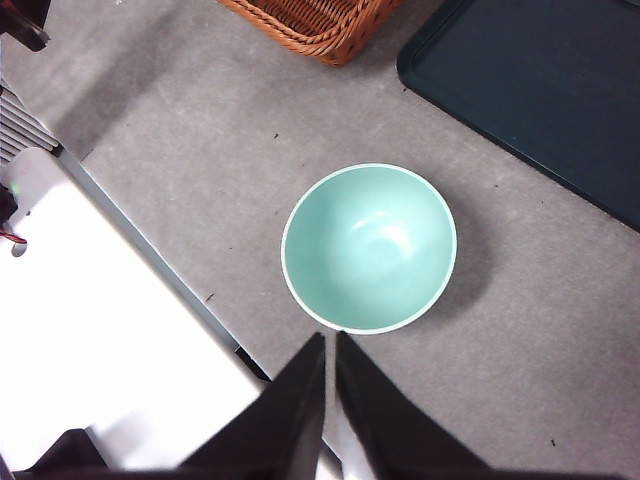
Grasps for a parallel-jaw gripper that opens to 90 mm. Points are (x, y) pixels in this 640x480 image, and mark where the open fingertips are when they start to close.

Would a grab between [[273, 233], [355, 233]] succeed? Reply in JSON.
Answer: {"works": true}

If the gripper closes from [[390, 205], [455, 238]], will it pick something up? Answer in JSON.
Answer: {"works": false, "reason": "too_narrow"}

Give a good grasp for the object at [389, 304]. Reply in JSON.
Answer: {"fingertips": [[390, 240], [453, 201]]}

